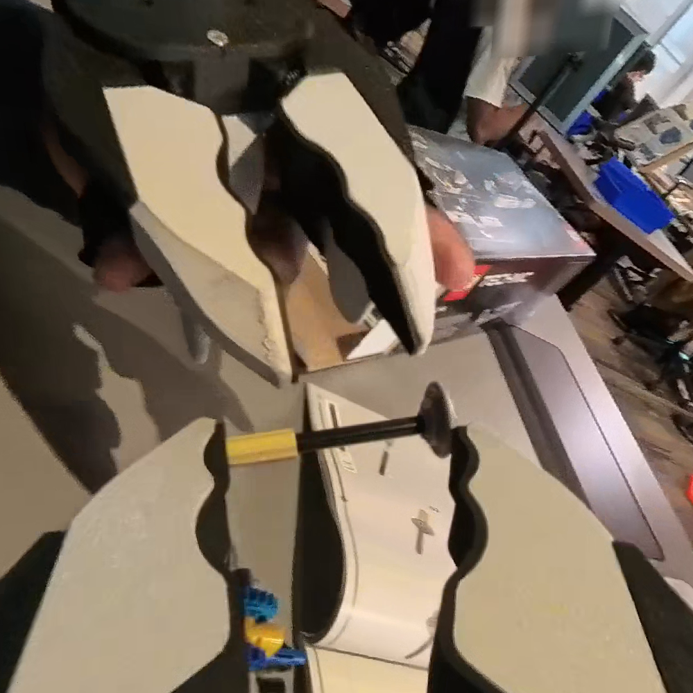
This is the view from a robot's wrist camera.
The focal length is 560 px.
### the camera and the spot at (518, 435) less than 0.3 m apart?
no

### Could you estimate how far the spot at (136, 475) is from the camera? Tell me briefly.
Its depth is about 0.101 m.

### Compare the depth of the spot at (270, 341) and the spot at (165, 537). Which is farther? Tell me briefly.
The spot at (270, 341) lies farther out.

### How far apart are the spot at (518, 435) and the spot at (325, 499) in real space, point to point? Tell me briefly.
roughly 0.222 m

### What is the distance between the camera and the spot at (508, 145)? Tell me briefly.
Maybe 2.148 m.

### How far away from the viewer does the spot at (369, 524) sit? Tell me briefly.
0.238 m or so.

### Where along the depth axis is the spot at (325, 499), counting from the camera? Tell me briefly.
The depth is 0.279 m.

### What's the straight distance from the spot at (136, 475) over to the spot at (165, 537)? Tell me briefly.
About 0.020 m apart.

